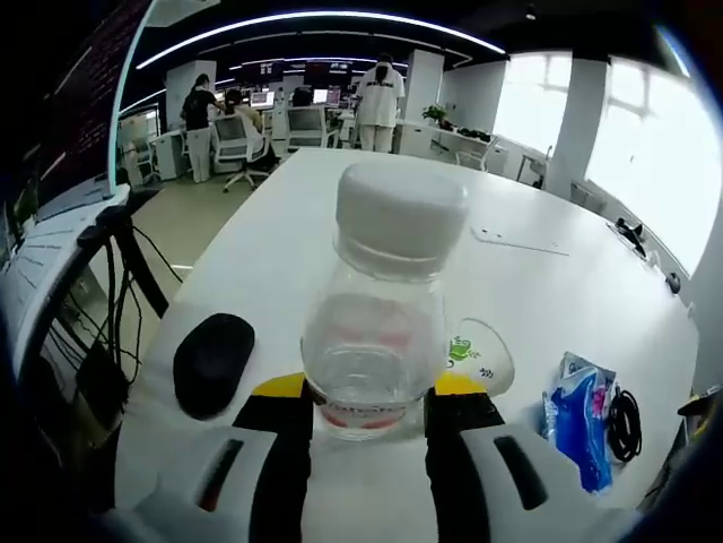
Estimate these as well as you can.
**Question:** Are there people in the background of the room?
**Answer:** Yes, there are people in the background of the room.

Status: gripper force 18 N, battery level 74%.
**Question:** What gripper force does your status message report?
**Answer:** 18 N

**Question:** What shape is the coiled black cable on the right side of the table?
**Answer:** The black cable is coiled into an oval loop.

**Question:** Is the white table at [299, 221] further back in the scene than the black mouse at [212, 362]?
**Answer:** Yes.

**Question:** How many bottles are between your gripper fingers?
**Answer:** There is one bottle between my gripper fingers.

